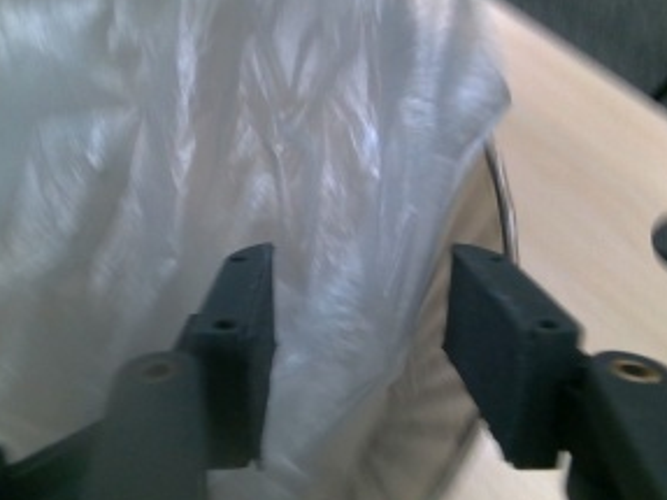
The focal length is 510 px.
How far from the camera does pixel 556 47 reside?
1.484ft

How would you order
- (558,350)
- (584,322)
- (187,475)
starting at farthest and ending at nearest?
1. (584,322)
2. (558,350)
3. (187,475)

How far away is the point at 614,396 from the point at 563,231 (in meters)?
0.359

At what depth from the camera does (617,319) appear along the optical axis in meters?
0.365

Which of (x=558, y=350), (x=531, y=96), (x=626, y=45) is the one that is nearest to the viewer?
(x=558, y=350)

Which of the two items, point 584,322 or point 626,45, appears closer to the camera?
point 584,322

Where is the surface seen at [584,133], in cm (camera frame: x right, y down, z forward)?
(20.6, -9.5, 42.0)

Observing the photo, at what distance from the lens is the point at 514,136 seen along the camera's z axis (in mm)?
422

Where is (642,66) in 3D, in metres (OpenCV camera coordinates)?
(0.721, -0.429, 1.198)

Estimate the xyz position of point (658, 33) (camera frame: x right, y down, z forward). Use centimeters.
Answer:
(77.7, -51.7, 122.8)

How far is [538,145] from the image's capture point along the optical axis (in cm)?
41.8

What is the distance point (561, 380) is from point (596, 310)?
335mm

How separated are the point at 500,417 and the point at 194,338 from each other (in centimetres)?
4.9

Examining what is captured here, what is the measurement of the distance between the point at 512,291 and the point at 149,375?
0.058m

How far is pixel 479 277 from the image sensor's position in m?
0.090

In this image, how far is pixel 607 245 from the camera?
1.263 ft

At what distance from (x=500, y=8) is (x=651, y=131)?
173mm

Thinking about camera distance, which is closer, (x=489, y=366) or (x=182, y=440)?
(x=182, y=440)

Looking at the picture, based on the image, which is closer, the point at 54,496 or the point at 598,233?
the point at 54,496

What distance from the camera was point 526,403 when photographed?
7.4cm

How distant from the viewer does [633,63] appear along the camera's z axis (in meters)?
1.201

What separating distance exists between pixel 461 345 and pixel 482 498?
11.11 inches

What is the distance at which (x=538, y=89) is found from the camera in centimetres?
43.7
